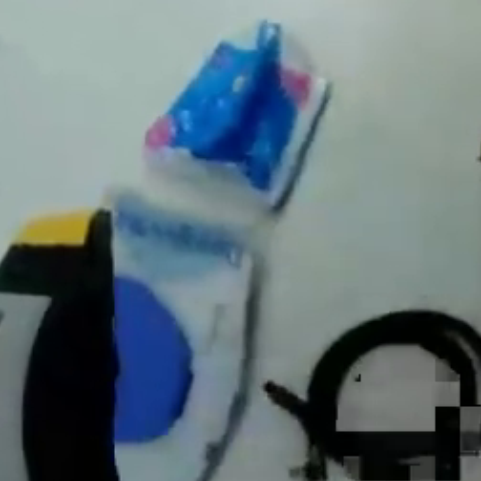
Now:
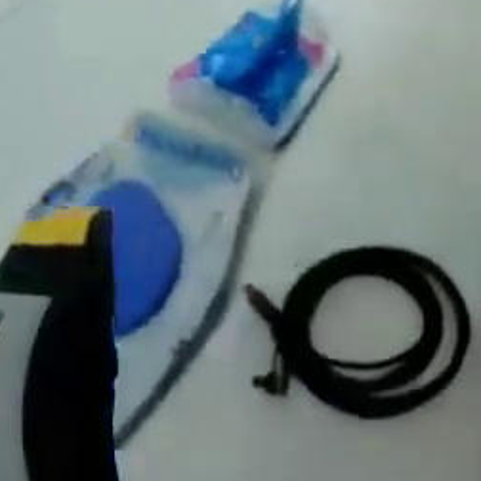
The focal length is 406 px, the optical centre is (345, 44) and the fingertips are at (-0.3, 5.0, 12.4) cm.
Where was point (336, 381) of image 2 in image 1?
[374, 458]
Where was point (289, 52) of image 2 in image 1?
[272, 91]
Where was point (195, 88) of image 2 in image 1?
[172, 157]
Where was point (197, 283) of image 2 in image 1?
[213, 386]
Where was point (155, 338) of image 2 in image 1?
[179, 444]
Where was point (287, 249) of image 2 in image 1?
[301, 329]
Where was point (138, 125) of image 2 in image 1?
[116, 207]
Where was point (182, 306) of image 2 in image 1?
[201, 411]
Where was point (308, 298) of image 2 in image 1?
[332, 376]
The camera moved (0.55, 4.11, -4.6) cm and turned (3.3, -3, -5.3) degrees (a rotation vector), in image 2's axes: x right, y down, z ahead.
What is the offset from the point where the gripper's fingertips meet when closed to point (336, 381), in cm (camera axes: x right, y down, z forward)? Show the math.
Match in image 1: (374, 458)
Lens distortion: too large to triangulate
Depth by eye: about 14.9 cm
Right of the camera: about -0.4 cm
Down from the camera: about 16.6 cm
Offset = (right, down, depth) - fingertips = (-0.4, 16.6, 14.9) - (-0.3, 5.0, 12.4) = (-0.1, 11.6, 2.5) cm
Between the fingers? no
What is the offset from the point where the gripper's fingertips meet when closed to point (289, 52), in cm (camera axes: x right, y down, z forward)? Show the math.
Match in image 1: (272, 91)
Lens distortion: small
Without the rotation = (272, 91) rotated by (-3.3, 3, 5.3) degrees = (288, 108)
Disparity in y = 108 - 52 = 56 px
Pixels from centre = 108 - 44 = 64 px
Depth = (focal length * move down - pixels from centre * move ahead) / disparity = (406 * 4.11 - 64 * (-4.6)) / 56 = (1668.66 - (-294.4)) / 56 = 1963.06 / 56 = 35.1 cm
Right of the camera = (x - centre x) * depth / focal length = (289 - 345) * 35.1 / 406 = -4.8 cm
Down from the camera = (y - centre y) * depth / focal length = (52 - 44) * 35.1 / 406 = 0.7 cm
Offset = (right, down, depth) - fingertips = (-4.8, 0.7, 35.1) - (-0.3, 5.0, 12.4) = (-4.5, -4.3, 22.7) cm
Between the fingers? no
